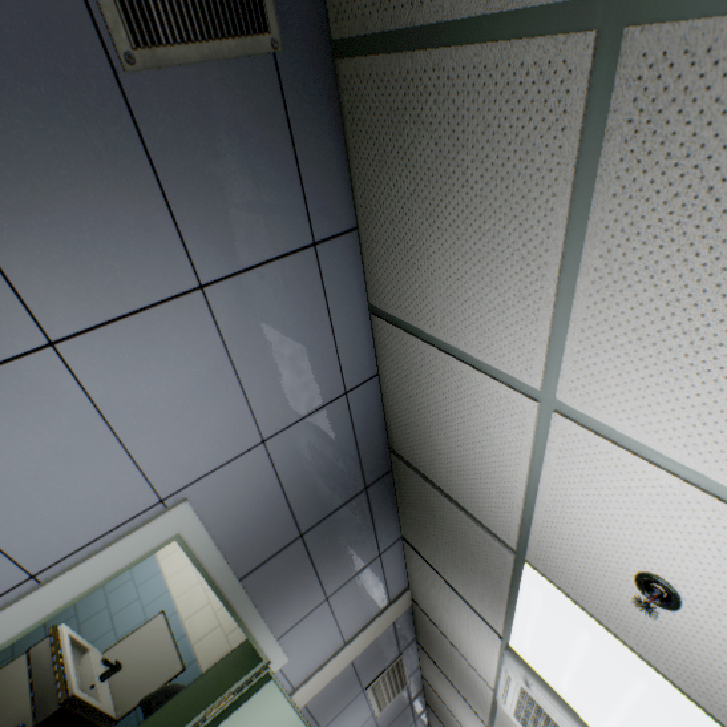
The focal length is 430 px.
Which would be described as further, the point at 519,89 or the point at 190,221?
the point at 190,221

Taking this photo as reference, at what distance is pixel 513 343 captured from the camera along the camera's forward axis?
140cm

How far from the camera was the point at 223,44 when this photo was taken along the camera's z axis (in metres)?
1.32

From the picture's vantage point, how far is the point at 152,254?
144 cm

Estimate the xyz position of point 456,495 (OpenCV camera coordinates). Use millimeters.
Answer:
(496, 699, 2215)

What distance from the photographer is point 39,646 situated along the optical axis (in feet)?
10.4

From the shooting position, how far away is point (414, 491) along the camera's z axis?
265 centimetres

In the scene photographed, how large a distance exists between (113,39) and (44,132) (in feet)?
1.00

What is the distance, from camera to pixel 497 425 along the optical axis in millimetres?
1670

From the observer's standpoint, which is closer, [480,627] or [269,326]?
[269,326]

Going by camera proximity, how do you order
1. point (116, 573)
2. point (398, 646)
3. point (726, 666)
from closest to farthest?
point (726, 666)
point (116, 573)
point (398, 646)

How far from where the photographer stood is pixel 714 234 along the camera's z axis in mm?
832

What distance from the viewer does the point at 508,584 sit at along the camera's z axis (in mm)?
2194

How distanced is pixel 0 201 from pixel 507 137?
4.40ft

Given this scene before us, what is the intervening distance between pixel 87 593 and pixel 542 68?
7.90ft

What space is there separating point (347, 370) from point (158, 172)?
1.18 meters

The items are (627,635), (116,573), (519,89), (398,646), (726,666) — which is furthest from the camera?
(398,646)

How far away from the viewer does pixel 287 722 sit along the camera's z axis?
308 centimetres

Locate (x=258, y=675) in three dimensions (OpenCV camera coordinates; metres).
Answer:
(-0.69, 2.08, 2.80)

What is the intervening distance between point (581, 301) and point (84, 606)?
493 cm

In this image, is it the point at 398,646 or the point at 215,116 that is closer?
the point at 215,116

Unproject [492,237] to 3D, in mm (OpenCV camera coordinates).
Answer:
(393, -381, 1284)

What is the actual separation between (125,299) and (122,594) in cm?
382
